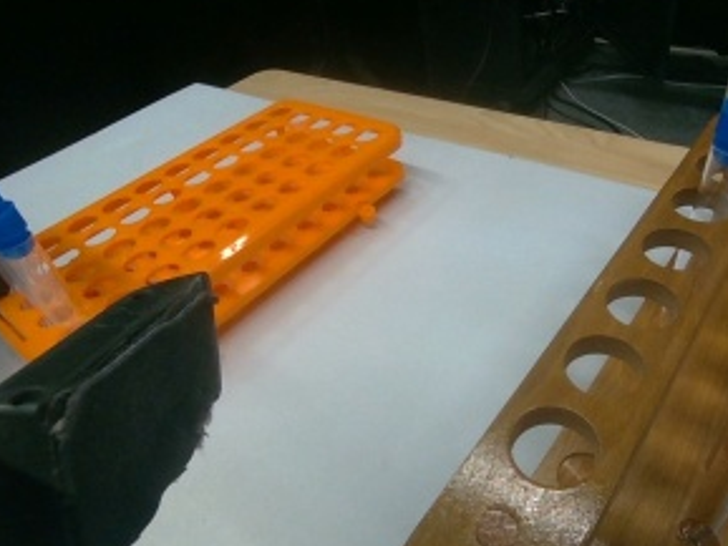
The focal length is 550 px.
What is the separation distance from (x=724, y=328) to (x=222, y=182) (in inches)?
11.41

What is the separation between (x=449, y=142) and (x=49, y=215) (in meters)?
0.331

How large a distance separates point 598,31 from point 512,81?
666 millimetres

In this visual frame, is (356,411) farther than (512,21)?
No

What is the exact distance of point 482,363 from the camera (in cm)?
26.5

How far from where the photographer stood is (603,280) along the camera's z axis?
0.571ft

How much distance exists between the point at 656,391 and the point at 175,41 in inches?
53.44

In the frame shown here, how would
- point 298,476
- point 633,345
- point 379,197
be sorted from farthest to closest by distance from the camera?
1. point 379,197
2. point 298,476
3. point 633,345

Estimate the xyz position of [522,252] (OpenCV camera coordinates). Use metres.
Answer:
(0.095, -0.012, 0.318)

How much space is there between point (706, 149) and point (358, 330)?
18.9cm

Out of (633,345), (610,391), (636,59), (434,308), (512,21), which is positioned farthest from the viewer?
(636,59)

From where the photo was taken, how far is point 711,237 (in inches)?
7.04

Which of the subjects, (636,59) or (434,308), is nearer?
(434,308)

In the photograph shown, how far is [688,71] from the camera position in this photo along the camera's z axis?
1.761 m

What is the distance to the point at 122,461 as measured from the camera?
0.219ft

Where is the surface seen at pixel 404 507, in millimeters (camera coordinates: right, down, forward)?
(17, 94, 221)

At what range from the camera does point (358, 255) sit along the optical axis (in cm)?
34.8

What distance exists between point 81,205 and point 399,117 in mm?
283

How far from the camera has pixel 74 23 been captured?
1081 mm

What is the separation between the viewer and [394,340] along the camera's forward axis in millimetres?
288

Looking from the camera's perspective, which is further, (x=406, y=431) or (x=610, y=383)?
(x=406, y=431)

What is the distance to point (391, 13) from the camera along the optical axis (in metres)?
1.518

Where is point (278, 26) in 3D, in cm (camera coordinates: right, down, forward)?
(-23.2, -68.4, 153.7)
